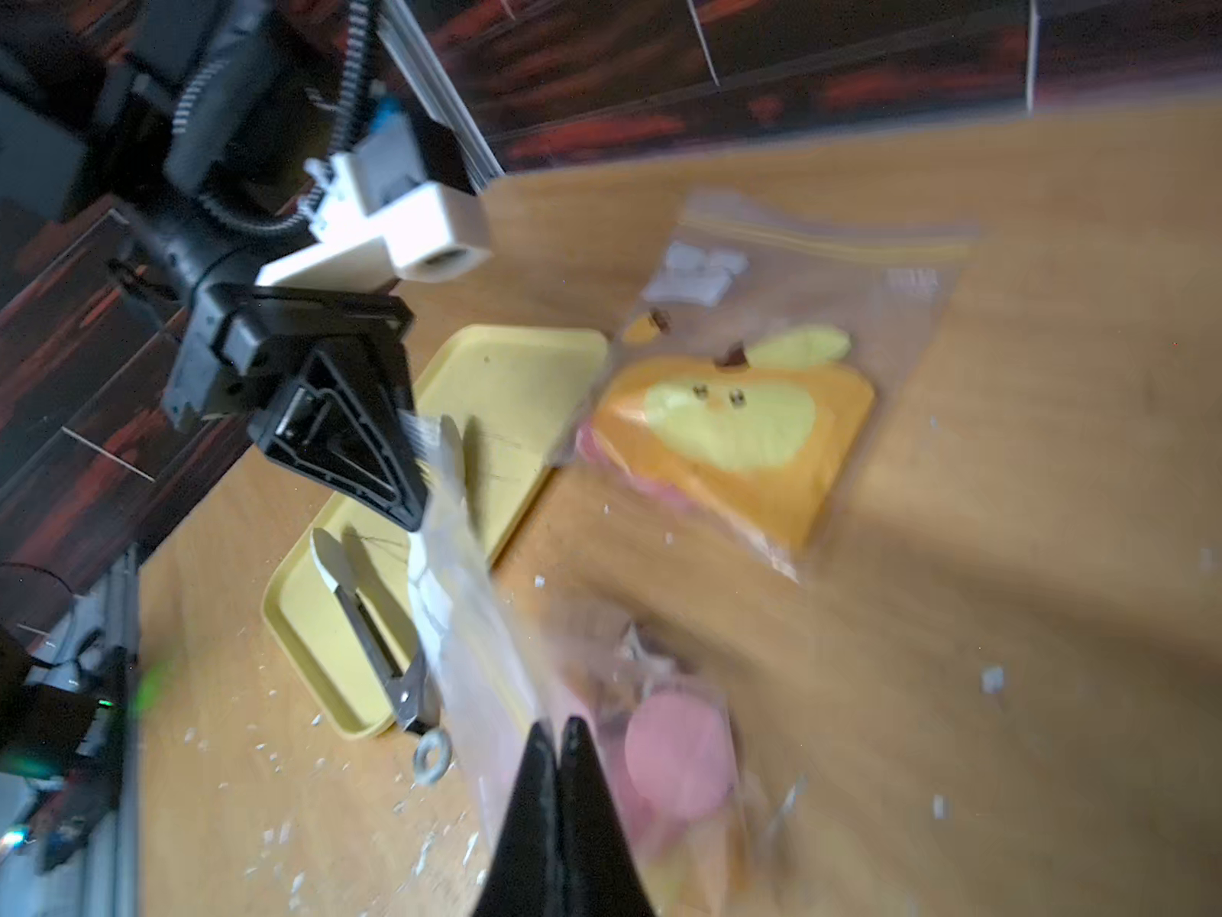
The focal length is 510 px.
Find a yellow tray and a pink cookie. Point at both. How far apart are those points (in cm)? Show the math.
Yellow tray: at (505, 377), depth ≈ 44.2 cm
Pink cookie: at (679, 740), depth ≈ 21.1 cm
Gap across the image ≈ 19.3 cm
Depth gap = 44.2 - 21.1 = 23.1 cm
Total distance = sqrt(gap across the image^2 + depth gap^2) = sqrt(19.3^2 + 23.1^2) = 30.1 cm
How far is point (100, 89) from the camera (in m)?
0.199
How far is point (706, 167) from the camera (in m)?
0.452
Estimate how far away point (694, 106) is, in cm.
48.3
